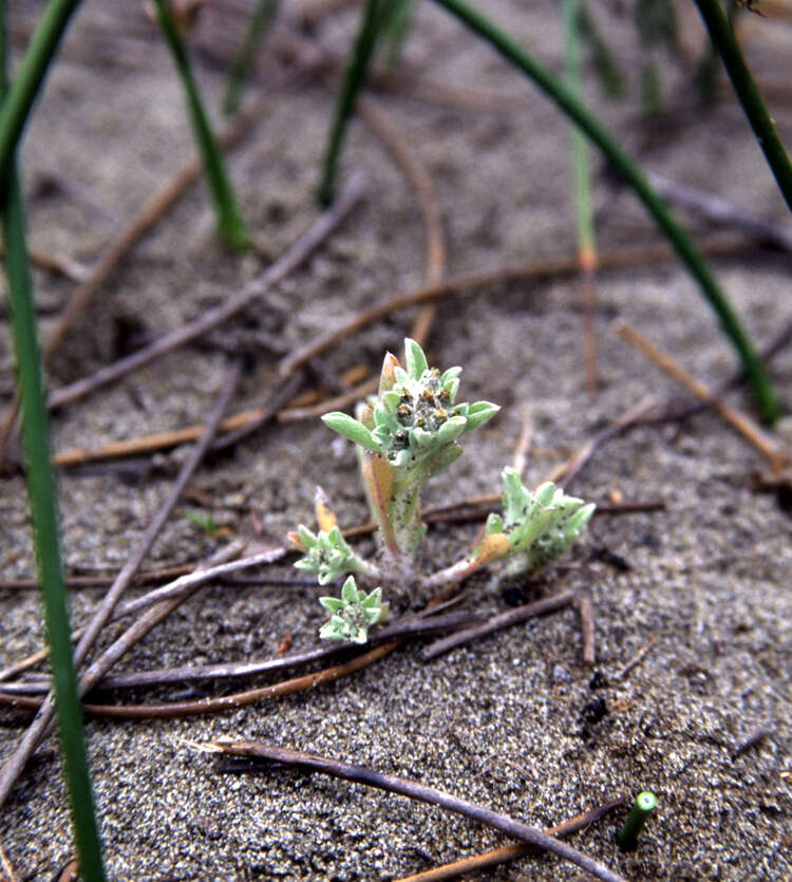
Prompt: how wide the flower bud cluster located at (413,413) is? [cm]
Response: 1.5

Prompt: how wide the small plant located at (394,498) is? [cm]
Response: 2.5

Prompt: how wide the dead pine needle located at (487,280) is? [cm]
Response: 0.2

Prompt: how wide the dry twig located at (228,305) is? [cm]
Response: 0.2

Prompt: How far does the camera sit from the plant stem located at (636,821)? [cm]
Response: 10.4

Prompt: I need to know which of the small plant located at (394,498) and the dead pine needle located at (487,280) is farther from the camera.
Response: dead pine needle

